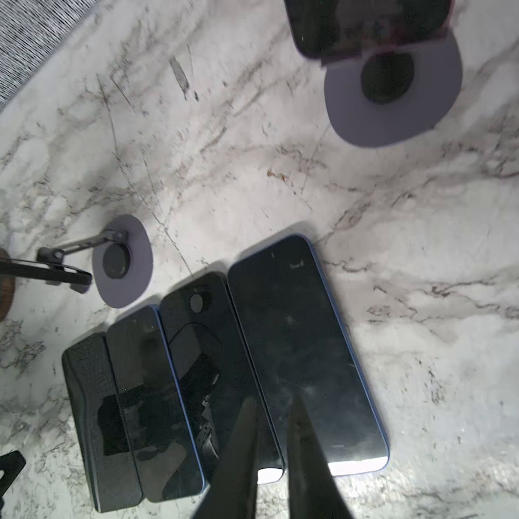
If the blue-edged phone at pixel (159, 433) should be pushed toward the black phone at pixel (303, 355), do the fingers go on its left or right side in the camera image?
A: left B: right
A
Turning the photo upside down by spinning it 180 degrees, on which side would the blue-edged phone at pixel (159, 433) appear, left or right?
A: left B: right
B
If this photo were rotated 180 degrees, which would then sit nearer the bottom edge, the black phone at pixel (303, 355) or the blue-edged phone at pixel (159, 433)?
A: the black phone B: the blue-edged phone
A
